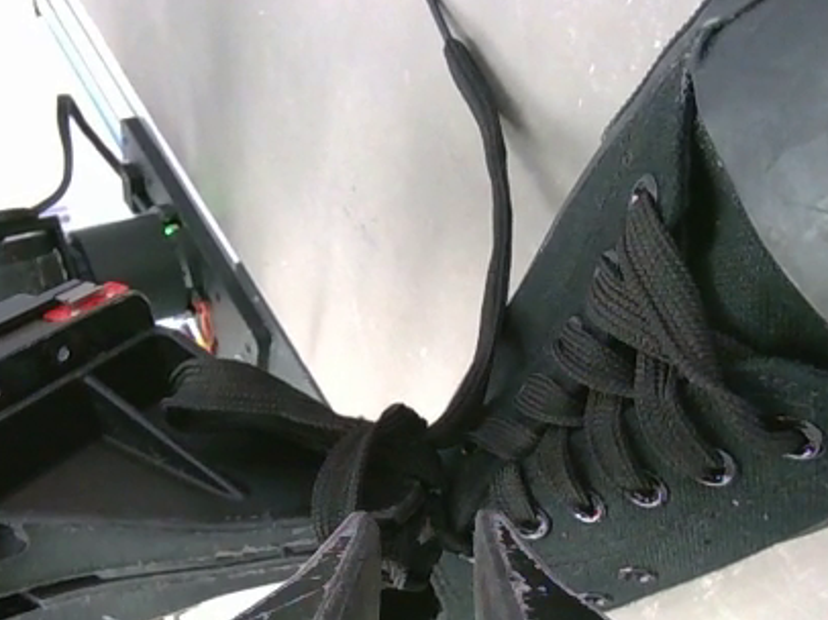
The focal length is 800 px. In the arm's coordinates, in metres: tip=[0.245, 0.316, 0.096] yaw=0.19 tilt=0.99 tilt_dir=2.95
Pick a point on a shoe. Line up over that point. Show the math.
Shoe: pixel (806, 300)
Going straight down, the gripper lands at: (534, 478)
Error right in the image ≈ 0.041 m
Error up in the image ≈ 0.052 m
Image right, in the arm's axes = (cos(yaw), sin(yaw)) = (cos(0.19), sin(0.19)) = (0.982, 0.189)
Image up, in the arm's axes = (-sin(yaw), cos(yaw)) = (-0.189, 0.982)
Move = error right × image right + error up × image up = 0.041 × (0.982, 0.189) + 0.052 × (-0.189, 0.982) = (0.030, 0.059) m
Goal = tip + move = (0.245, 0.316) + (0.030, 0.059) = (0.275, 0.375) m
Distance to move = √(0.030² + 0.059²) = 0.066 m
Lined up before the move (within 0.02 m)? 0.066 ≥ 0.02, so no
